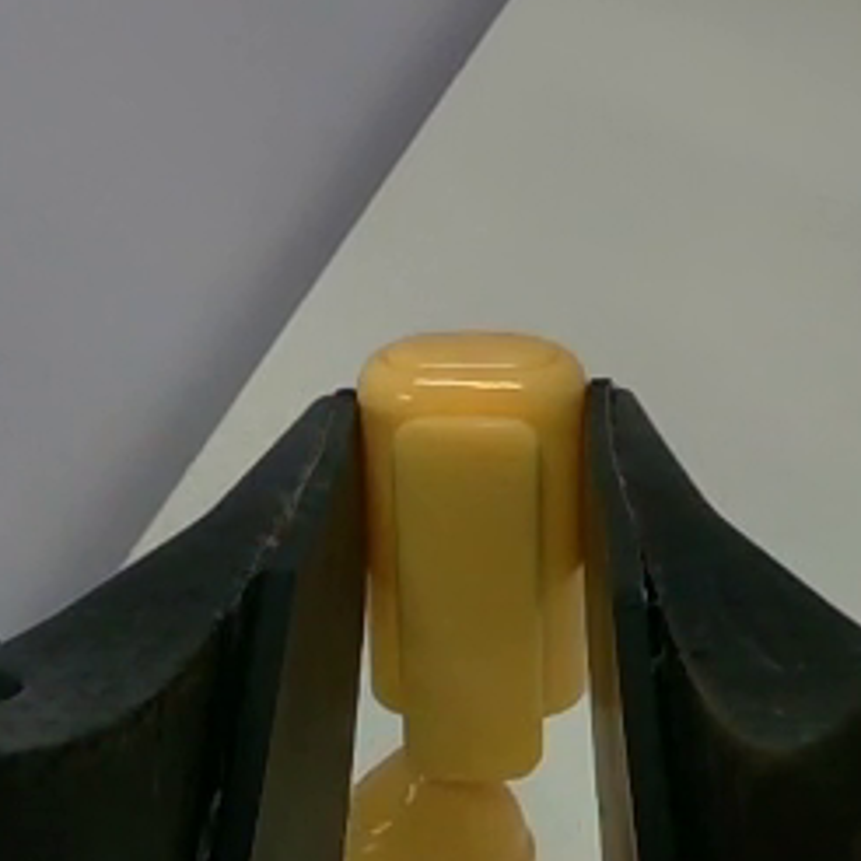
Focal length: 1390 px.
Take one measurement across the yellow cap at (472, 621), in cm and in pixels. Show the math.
True size: about 4.8 cm
Edges: (472, 334), (472, 778)
Size in the image = 778 - 334 = 444 px
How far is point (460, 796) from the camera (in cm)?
15.0
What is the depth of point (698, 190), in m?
0.56
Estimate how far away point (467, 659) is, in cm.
14.1
